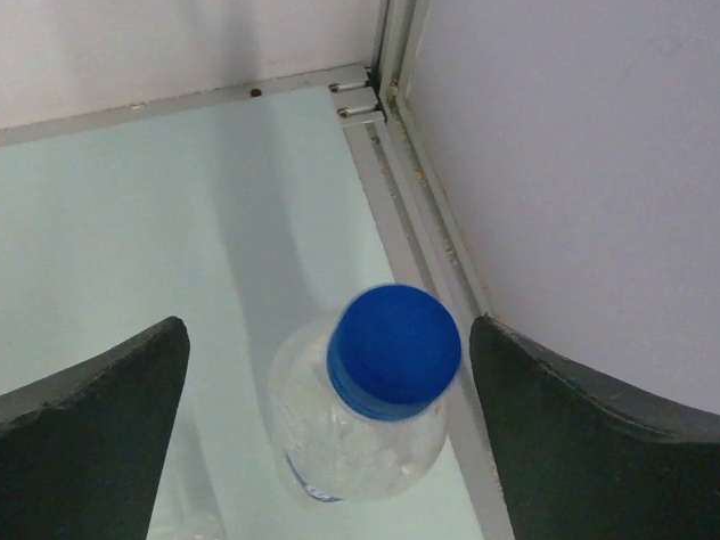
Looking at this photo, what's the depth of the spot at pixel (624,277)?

Roughly 26.0 cm.

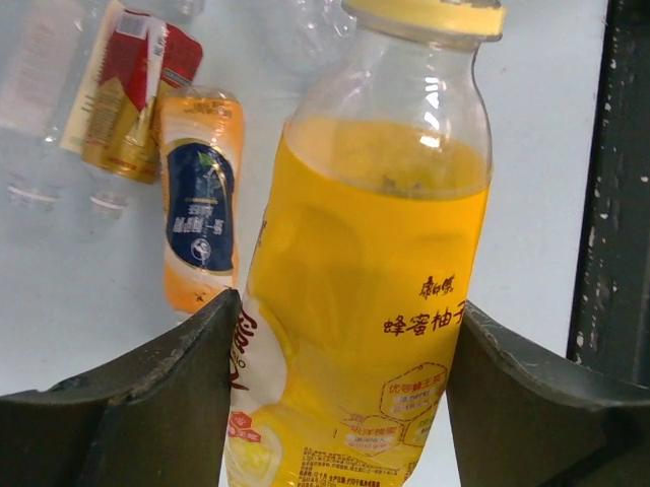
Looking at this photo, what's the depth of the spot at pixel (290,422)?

Roughly 12.3 cm.

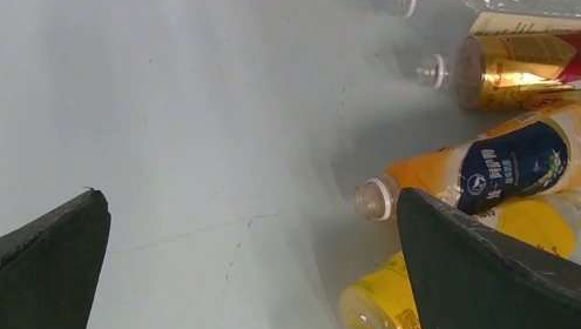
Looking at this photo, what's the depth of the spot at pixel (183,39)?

Roughly 47.2 cm.

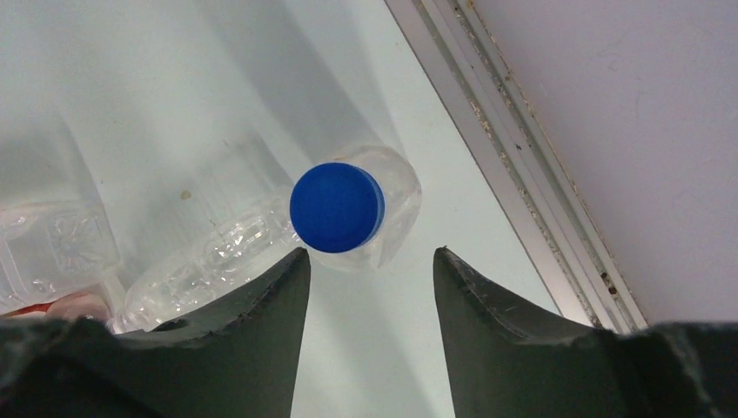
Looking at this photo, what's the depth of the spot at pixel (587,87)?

Roughly 27.7 cm.

